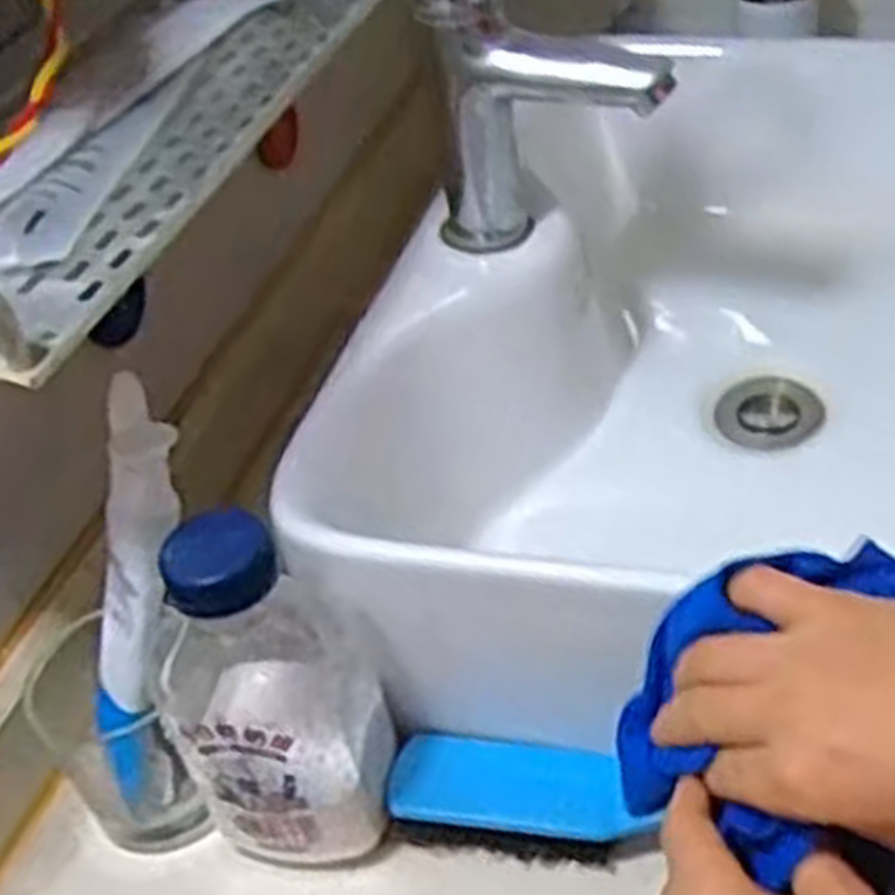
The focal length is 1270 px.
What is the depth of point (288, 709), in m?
0.480
